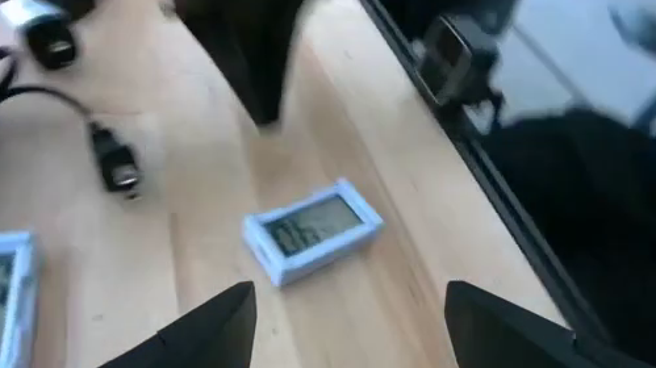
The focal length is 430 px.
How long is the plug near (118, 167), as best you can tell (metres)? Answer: The longest side of the plug near (118, 167) is approximately 0.037 metres.
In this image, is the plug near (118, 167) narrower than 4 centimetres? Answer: Yep.
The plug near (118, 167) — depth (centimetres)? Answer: Seen from the camera, the plug near (118, 167) lies at a depth of 20.5 centimetres.
